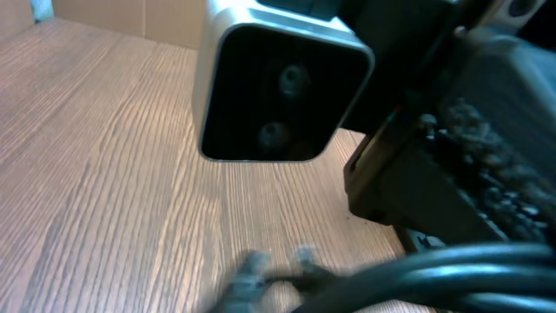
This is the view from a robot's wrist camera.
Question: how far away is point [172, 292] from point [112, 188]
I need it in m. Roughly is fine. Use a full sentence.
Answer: The Euclidean distance from point [112, 188] to point [172, 292] measures 0.17 m.

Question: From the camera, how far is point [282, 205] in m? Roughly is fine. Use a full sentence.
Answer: The depth of point [282, 205] is 0.45 m.

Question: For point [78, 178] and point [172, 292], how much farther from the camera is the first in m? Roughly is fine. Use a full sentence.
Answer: Along the optical axis, point [78, 178] is offset behind point [172, 292] by 0.07 m.

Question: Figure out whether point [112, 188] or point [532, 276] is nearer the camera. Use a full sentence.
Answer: Comparing point [532, 276] with point [112, 188], the nearer to the camera is point [532, 276].

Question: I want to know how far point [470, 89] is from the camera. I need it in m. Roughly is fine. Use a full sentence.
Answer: As far as I can tell, point [470, 89] is 0.07 m from the camera.

